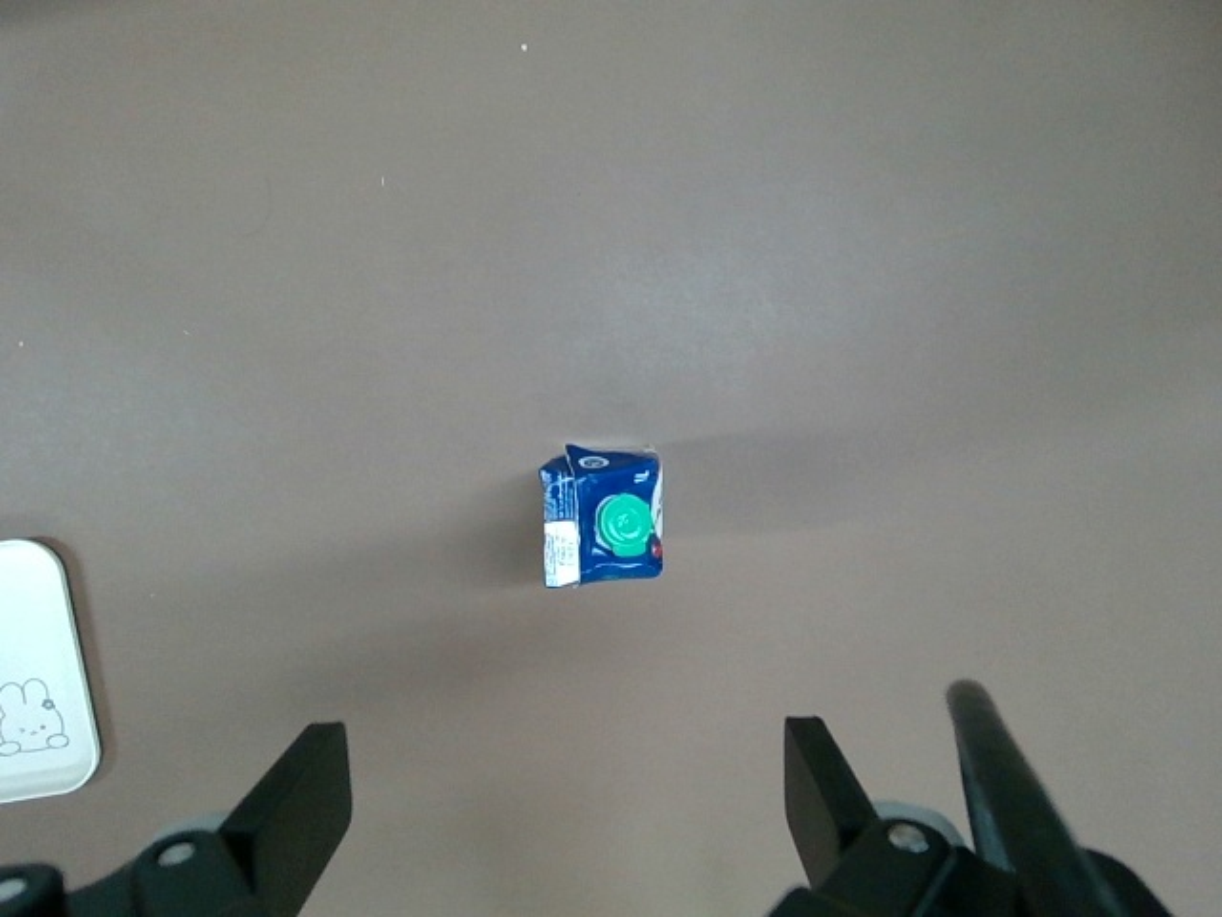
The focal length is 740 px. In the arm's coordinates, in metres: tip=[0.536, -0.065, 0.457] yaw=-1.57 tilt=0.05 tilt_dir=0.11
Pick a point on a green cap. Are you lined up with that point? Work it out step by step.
Green cap: at (621, 516)
Going straight down, the gripper lands at: (595, 534)
Offset right in the picture ≈ 0.015 m
Offset up in the picture ≈ 0.010 m
Picture right, in the arm's axes = (cos(yaw), sin(yaw)) = (cos(-1.57), sin(-1.57)) = (0.001, -1.000)
Picture up, in the arm's axes = (-sin(yaw), cos(yaw)) = (1.000, 0.001)
Move = offset right · picture right + offset up · picture up = 0.015 · (0.001, -1.000) + 0.010 · (1.000, 0.001) = (0.010, -0.015) m
New position = tip + move = (0.536, -0.065) + (0.010, -0.015) = (0.546, -0.080) m
Distance to move = √(0.010² + (-0.015)²) = 0.018 m
Lined up (within 0.02 m)? 0.018 < 0.02, so yes
